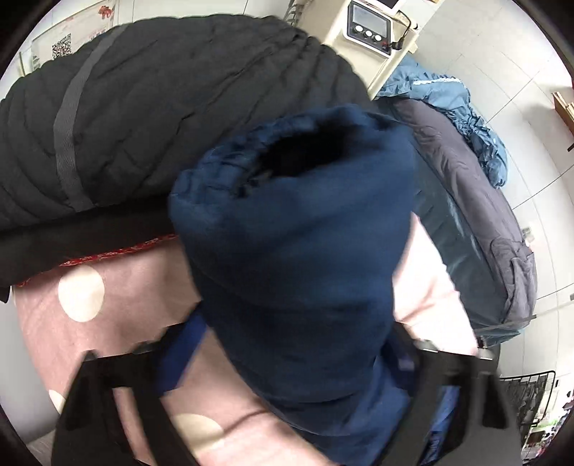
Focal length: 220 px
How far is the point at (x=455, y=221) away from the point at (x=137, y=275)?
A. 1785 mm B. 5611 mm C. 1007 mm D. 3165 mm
C. 1007 mm
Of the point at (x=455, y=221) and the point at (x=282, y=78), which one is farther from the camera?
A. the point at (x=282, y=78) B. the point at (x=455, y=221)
B. the point at (x=455, y=221)
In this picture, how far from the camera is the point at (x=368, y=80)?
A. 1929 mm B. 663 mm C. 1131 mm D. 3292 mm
B. 663 mm
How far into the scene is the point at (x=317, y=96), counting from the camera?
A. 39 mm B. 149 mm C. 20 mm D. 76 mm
B. 149 mm
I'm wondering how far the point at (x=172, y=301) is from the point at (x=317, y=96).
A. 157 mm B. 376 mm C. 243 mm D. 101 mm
C. 243 mm
